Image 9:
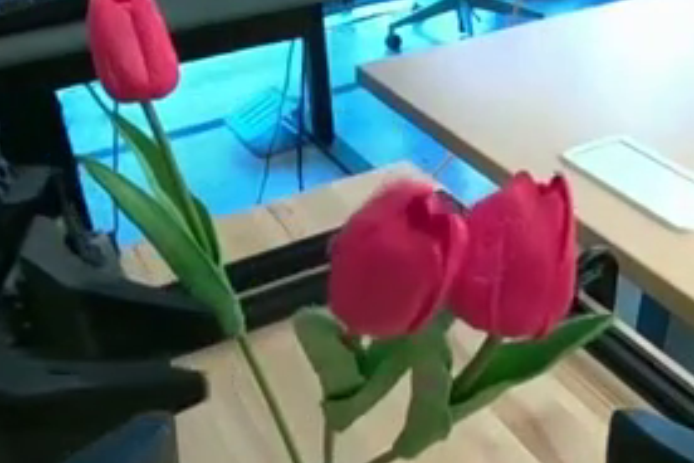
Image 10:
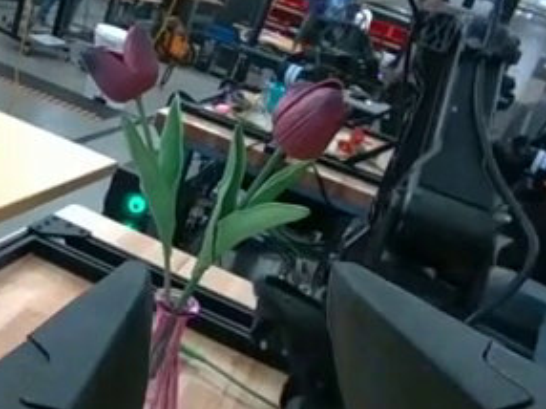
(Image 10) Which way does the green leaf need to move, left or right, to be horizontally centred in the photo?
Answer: Right.
